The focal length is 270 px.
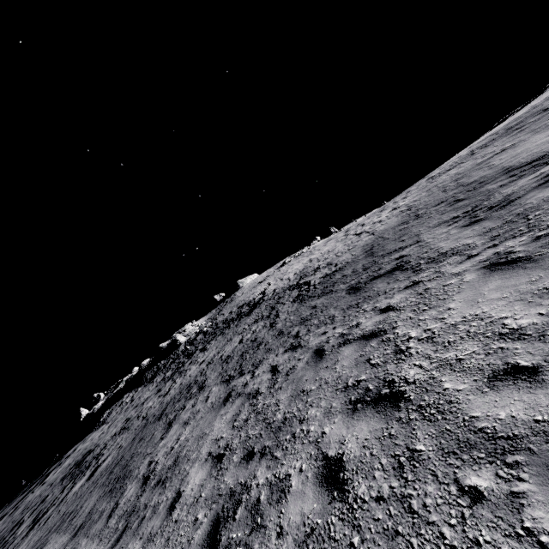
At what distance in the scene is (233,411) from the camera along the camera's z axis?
7570 millimetres

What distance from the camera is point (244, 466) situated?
4520 millimetres

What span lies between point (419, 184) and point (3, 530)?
39842 millimetres

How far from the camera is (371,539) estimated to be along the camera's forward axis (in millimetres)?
2051

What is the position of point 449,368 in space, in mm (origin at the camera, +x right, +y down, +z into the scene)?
(1932, 1035, 3023)

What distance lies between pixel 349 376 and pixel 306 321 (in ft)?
21.1

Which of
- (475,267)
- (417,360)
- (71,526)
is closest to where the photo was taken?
(417,360)

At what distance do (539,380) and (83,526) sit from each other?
12088mm

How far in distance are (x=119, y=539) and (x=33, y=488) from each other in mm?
33330

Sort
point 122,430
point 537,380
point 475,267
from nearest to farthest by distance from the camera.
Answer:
point 537,380 < point 475,267 < point 122,430

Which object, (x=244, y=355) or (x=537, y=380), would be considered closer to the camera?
(x=537, y=380)

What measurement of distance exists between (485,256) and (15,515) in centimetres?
3256

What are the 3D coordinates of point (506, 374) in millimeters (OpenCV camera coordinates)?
(2070, 892, 2449)

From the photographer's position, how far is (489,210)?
25.7 ft

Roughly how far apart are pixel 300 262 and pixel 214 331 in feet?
45.2

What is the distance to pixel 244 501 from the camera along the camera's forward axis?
12.1ft

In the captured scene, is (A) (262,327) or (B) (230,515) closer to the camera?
(B) (230,515)

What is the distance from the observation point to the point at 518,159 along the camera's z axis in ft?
33.4

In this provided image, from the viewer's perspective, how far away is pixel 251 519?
3246 mm

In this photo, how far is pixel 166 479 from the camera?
6742 millimetres

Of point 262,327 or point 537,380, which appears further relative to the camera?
point 262,327

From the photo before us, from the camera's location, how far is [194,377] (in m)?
16.6

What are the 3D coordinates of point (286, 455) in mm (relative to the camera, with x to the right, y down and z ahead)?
(165, 2567, 3902)
